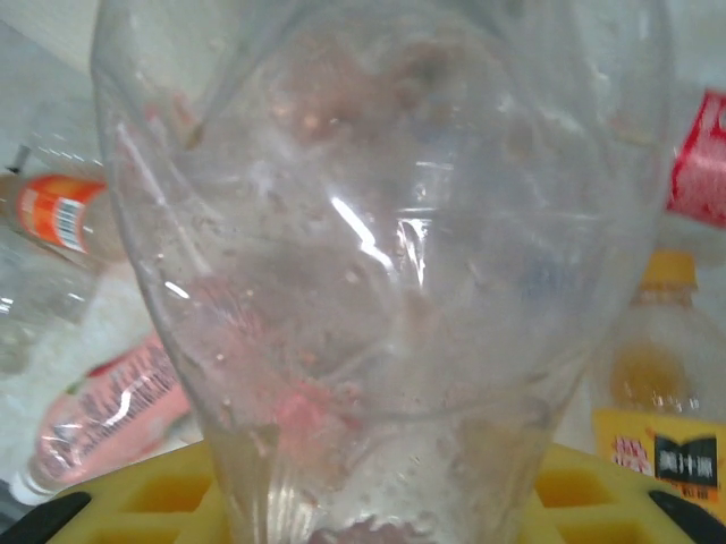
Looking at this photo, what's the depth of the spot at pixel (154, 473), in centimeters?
The camera is 6.9 centimeters from the spot at pixel (154, 473).

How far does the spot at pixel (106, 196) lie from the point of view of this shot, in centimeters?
About 32.1 centimeters from the camera.

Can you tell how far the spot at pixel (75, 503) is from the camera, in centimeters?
The camera is 6.1 centimeters from the spot at pixel (75, 503).

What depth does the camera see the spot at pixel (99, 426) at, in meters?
0.267 meters.

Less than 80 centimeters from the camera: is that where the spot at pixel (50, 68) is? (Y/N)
Y

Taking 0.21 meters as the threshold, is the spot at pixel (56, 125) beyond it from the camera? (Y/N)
Y

